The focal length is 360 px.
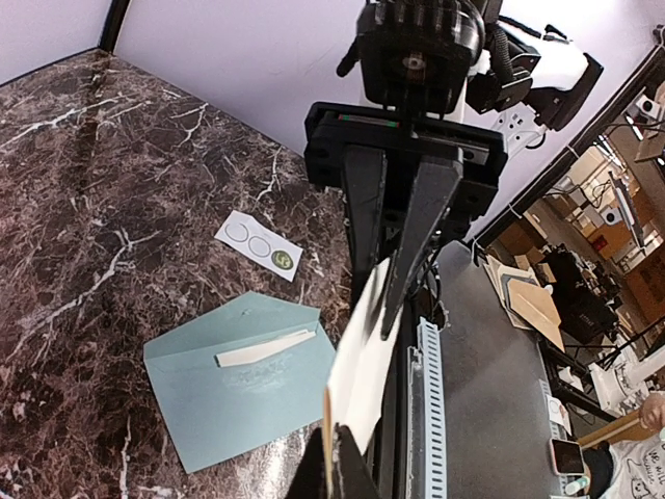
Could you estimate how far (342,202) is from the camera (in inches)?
26.05

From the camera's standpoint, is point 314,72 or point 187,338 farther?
point 314,72

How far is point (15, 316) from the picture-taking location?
0.235 meters

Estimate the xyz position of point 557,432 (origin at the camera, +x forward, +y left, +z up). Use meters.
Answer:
(0.554, -0.478, -0.371)

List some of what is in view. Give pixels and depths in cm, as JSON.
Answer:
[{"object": "letter", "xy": [364, 355], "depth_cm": 13.3}]

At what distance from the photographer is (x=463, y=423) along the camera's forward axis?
44.9 centimetres

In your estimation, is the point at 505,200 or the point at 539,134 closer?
the point at 539,134

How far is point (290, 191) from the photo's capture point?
0.589 m

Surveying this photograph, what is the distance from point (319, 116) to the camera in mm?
174

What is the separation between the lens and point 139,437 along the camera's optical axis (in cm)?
24.3

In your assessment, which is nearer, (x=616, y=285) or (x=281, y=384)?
(x=281, y=384)

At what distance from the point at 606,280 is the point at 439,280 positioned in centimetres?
364.7

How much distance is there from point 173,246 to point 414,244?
12.76 inches

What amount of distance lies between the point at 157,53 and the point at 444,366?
2.754 feet

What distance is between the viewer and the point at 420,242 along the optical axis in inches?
5.71

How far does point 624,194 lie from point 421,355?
535mm

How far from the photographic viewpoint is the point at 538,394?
60.7 centimetres

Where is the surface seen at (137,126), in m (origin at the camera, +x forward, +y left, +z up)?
(0.486, 0.292, 0.196)
